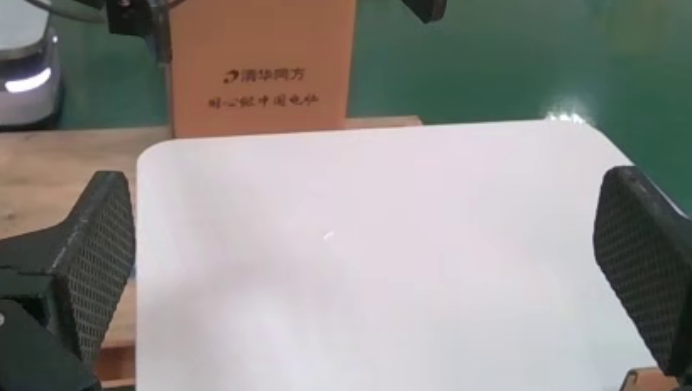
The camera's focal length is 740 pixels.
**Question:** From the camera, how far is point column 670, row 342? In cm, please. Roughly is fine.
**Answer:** 12 centimetres.

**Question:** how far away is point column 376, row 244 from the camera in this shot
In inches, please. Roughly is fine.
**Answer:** 29 inches.

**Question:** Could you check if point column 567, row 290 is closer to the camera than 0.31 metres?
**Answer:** Nope.

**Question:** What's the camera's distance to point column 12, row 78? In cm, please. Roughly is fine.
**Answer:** 198 centimetres.

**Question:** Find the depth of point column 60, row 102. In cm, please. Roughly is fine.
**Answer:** 219 centimetres.

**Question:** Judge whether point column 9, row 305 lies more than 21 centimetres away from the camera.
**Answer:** Nope.

